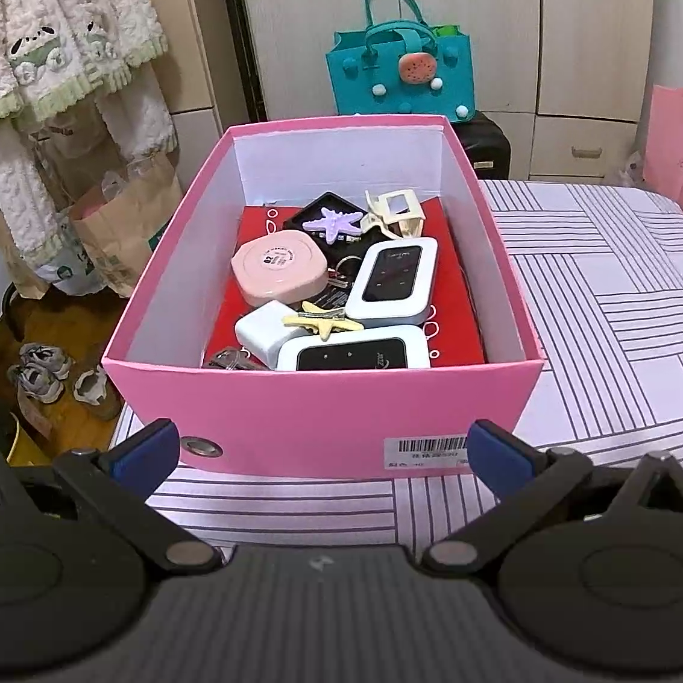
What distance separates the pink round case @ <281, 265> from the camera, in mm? About 358 millimeters from the camera.
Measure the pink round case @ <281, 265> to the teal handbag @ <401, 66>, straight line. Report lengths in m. It's about 0.653 meters.
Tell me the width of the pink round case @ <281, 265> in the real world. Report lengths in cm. Best guess: 7.2 centimeters.
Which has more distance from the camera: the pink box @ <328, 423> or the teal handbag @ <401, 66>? It would be the teal handbag.
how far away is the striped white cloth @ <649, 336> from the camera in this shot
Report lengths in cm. I'd say 30.8 centimeters.
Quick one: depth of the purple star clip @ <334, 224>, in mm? 380 millimeters or so.
